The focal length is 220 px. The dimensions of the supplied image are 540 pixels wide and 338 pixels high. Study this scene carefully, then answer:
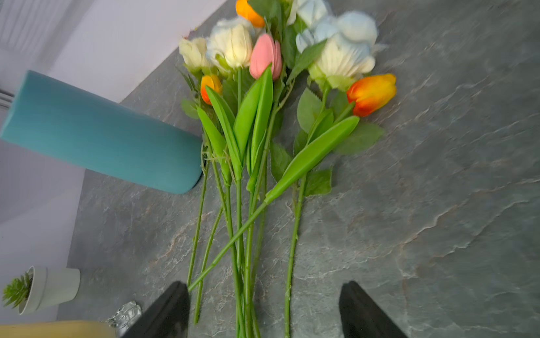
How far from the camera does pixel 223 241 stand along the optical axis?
0.295m

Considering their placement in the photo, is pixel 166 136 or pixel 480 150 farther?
pixel 166 136

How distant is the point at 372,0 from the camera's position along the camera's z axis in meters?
0.270

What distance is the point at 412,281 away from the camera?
0.183 meters

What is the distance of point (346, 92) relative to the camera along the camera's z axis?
22.4 cm

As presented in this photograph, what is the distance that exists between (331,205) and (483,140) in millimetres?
131

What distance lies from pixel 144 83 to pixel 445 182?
65.2cm

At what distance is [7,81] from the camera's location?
0.596 m

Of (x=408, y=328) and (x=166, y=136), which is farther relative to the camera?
(x=166, y=136)

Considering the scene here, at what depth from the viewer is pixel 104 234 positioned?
1.580ft

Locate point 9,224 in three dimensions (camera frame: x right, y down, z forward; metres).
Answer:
(-0.703, 0.141, 0.563)

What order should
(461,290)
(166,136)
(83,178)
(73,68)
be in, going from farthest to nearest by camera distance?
(83,178) → (73,68) → (166,136) → (461,290)

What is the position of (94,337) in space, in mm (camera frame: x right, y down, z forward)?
(-253, 226, 304)

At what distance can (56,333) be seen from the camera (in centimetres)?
28.2

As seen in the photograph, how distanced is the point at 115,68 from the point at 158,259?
513mm

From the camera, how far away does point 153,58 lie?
56.5cm

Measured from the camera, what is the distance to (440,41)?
220 millimetres

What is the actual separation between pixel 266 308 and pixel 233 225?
0.099 metres

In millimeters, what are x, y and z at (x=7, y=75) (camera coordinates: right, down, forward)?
(-727, -240, 580)

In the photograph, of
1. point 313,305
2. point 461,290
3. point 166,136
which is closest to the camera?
point 461,290

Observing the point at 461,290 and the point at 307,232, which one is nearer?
the point at 461,290

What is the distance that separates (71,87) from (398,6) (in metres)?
0.368

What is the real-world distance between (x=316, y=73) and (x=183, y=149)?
0.690 feet
